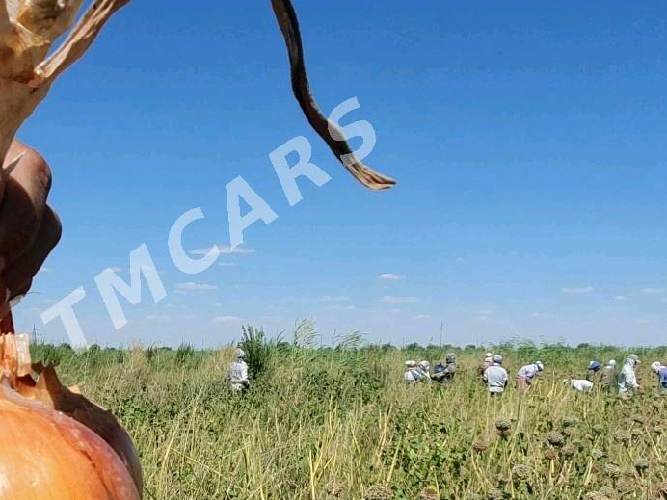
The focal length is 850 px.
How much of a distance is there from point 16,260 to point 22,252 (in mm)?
15

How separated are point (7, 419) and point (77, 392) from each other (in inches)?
10.0

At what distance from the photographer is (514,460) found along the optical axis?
15.1ft

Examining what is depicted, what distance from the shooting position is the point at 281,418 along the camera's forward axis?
26.3 feet

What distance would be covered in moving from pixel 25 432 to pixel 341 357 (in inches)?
511

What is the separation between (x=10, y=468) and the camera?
0.68 m

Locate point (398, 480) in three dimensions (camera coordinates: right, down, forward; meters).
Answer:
(0.34, 1.27, 4.55)

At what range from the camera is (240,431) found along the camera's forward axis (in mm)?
6479

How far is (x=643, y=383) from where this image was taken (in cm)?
1405

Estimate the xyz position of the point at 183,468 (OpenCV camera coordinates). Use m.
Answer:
(-0.89, 1.29, 4.79)

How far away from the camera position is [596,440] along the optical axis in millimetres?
5256

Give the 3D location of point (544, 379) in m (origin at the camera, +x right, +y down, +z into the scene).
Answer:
(3.30, 2.13, 13.76)

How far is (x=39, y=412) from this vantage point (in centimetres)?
75

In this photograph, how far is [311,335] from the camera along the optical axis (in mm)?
13299

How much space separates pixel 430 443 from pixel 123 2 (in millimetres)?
5005

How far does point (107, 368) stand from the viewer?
14341mm

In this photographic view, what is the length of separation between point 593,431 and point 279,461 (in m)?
1.90
